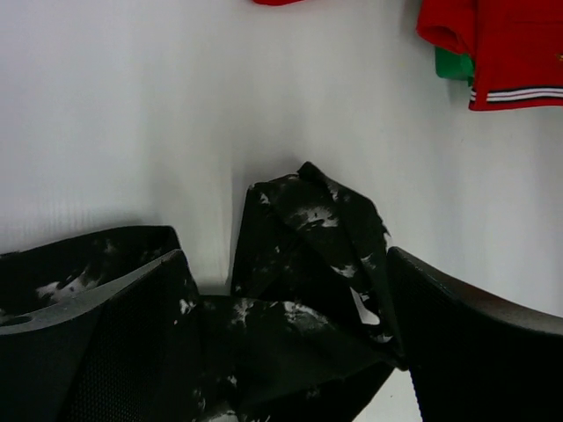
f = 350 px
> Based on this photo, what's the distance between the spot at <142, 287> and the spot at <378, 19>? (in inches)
Around 16.8 inches, point to point.
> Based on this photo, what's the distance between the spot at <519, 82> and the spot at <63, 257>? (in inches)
Around 18.6 inches, point to point.
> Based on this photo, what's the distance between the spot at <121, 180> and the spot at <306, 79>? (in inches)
Around 8.5 inches, point to point.
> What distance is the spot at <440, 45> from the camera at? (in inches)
Roughly 15.4 inches from the viewpoint.
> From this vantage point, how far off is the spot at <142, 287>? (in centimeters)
Its depth is about 10.5 centimeters.
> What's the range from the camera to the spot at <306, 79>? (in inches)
The spot at <306, 79> sits about 14.7 inches away.
